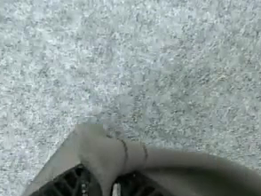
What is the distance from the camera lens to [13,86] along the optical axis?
7.34 inches

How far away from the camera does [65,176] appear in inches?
4.71

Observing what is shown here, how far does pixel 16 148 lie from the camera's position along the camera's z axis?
0.192 metres

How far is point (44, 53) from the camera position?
0.185 meters

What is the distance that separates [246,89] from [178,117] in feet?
0.118

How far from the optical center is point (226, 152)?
20.4cm

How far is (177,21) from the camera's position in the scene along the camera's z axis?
19.0 centimetres

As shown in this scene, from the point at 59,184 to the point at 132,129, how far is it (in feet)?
0.276

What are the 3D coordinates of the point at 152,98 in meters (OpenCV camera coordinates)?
(0.010, 0.000, 0.195)

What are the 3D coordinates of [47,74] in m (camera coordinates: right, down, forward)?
(-0.039, -0.011, 0.187)

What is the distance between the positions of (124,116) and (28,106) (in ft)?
0.151

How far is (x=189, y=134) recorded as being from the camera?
0.200 metres

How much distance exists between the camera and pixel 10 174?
0.636 feet

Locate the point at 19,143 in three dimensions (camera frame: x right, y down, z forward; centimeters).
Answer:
(-5.3, 2.2, 19.2)

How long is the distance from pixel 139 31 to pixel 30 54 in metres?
0.051

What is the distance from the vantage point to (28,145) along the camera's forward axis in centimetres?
19.2

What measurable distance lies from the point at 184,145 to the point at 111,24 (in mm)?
69
